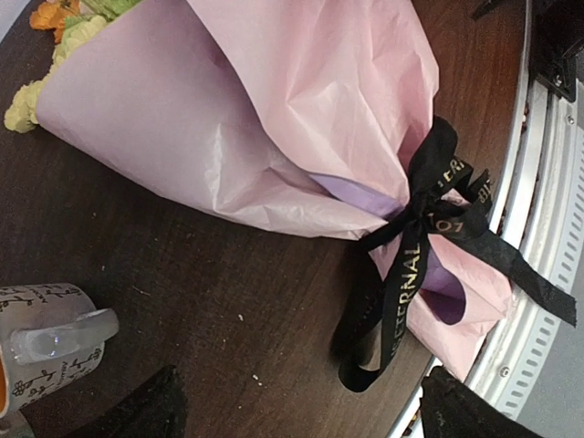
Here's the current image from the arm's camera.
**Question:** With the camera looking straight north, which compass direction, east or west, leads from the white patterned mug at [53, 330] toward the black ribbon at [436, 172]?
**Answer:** east

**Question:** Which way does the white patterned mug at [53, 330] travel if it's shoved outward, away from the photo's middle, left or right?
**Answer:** left

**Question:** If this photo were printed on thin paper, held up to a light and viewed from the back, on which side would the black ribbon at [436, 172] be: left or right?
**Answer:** left

